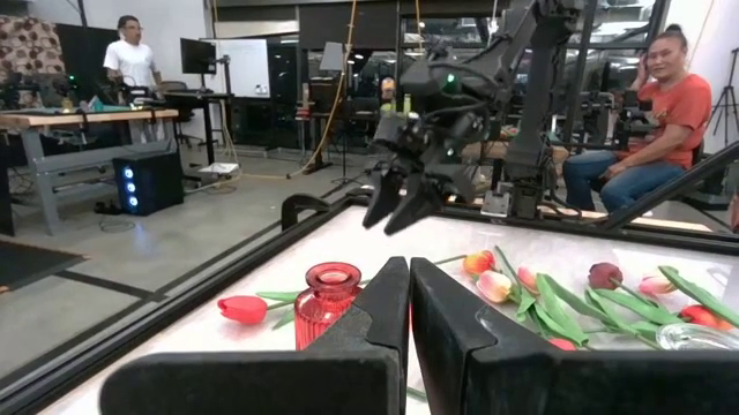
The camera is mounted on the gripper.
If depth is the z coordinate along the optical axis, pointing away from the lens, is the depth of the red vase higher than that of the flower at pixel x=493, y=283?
No.
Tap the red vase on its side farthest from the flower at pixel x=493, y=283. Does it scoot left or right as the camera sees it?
Right.
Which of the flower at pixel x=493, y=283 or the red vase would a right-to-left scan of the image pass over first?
The flower.
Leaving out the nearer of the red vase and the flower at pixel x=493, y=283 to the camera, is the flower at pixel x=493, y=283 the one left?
Yes.
